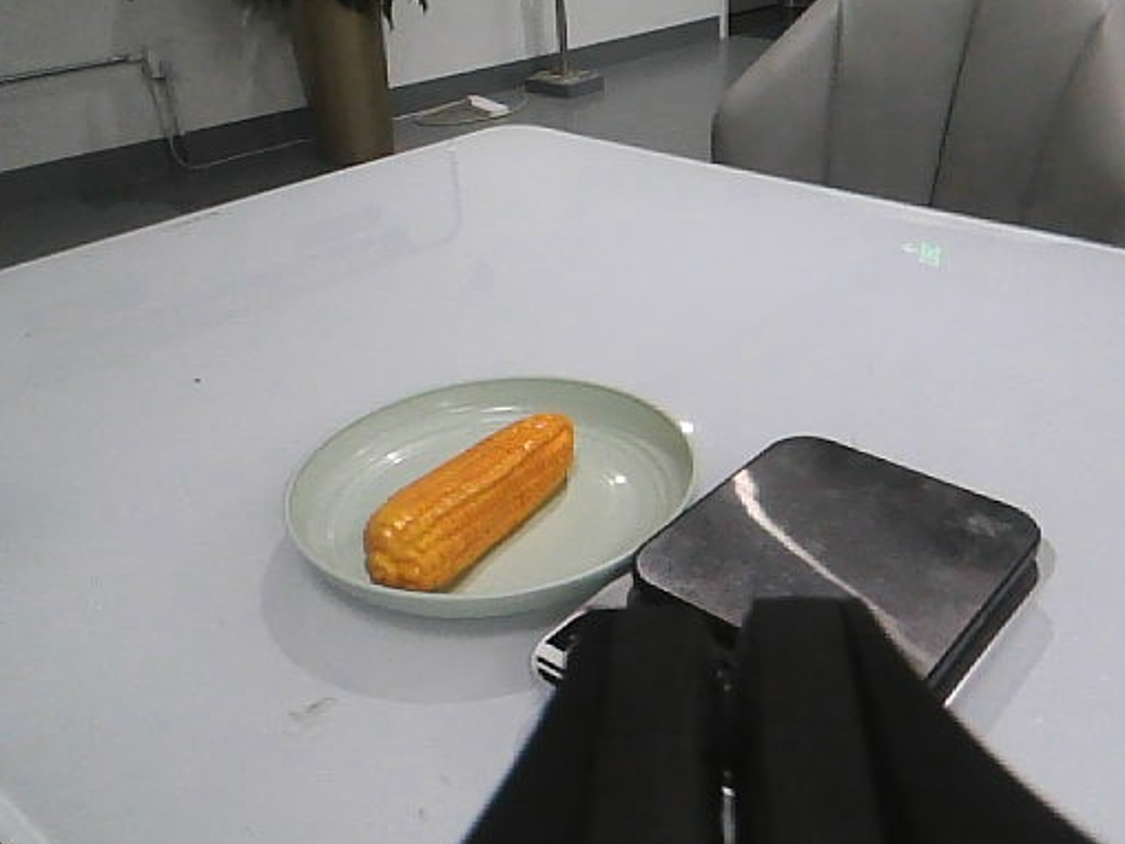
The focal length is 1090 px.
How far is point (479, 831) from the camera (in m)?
0.09
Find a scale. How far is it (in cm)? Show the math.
Position in the image: (851, 541)
Edges: (634, 558), (1037, 576)
Span in pixels = √((1037 - 634)² + (576 - 558)²) = 403 px
Physical span ≈ 16.9 cm
Depth = focal length × physical span / span in pixels = 1090 × 16.9 / 403 = 45.7 cm
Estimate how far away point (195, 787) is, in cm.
40.4
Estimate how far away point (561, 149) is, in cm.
113.5
